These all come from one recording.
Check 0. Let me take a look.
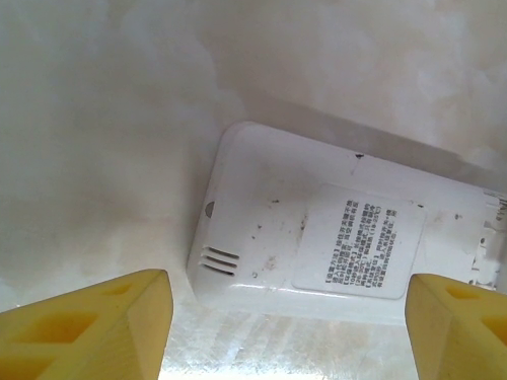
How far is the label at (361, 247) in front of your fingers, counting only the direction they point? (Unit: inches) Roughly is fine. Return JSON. {"result_in": 1}
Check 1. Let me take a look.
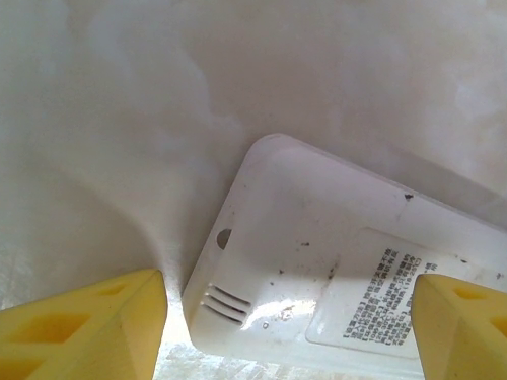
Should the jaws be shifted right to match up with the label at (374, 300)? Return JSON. {"result": true}
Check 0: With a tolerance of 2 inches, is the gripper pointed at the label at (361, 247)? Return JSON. {"result": true}
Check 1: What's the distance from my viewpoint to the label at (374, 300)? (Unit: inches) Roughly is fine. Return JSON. {"result_in": 4}
